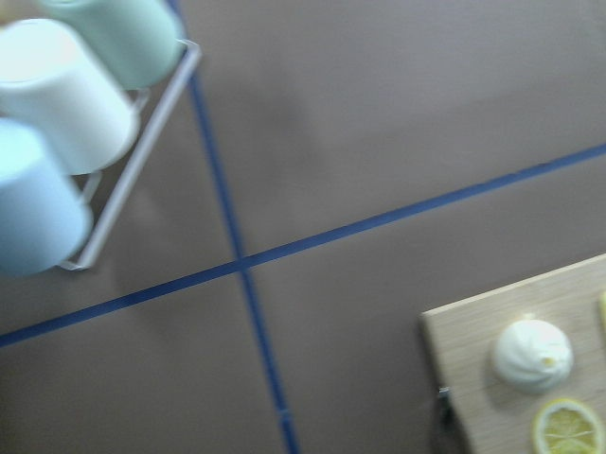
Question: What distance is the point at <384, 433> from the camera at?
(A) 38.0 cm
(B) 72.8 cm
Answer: A

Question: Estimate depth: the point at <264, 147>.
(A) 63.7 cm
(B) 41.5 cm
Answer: B

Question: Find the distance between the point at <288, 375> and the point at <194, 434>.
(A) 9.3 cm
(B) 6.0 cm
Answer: A

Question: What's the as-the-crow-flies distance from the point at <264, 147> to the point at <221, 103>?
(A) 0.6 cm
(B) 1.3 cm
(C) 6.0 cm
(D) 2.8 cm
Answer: C

